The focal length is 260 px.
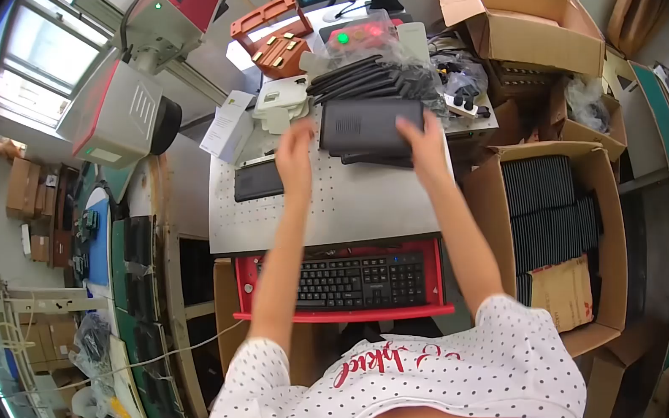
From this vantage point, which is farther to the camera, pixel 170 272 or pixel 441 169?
pixel 170 272

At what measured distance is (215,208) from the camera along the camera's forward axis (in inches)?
26.60

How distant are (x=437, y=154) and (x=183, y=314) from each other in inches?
41.40

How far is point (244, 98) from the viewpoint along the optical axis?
618mm

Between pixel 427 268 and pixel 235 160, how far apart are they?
22.95 inches

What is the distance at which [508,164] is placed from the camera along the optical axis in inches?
24.89

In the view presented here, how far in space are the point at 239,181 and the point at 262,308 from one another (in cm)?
40.0

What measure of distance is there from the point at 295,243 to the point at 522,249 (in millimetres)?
690

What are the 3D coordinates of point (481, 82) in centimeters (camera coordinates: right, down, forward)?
(54.5, -48.3, 77.2)

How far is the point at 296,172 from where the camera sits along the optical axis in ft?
1.17

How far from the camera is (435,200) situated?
1.160ft

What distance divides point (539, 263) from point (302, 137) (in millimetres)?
793

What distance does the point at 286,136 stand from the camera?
369 millimetres

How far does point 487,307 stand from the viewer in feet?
0.94

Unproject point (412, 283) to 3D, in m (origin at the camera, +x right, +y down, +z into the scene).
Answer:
(0.182, 0.175, 0.567)

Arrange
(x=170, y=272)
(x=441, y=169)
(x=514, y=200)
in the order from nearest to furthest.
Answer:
(x=441, y=169), (x=514, y=200), (x=170, y=272)

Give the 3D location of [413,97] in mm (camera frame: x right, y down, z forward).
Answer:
(173, -251, 524)

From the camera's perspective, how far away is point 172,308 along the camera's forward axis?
2.713ft

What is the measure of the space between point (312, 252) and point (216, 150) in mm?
363

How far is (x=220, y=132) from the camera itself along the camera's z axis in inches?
24.37

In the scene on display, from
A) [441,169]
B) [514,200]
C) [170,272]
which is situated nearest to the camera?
[441,169]
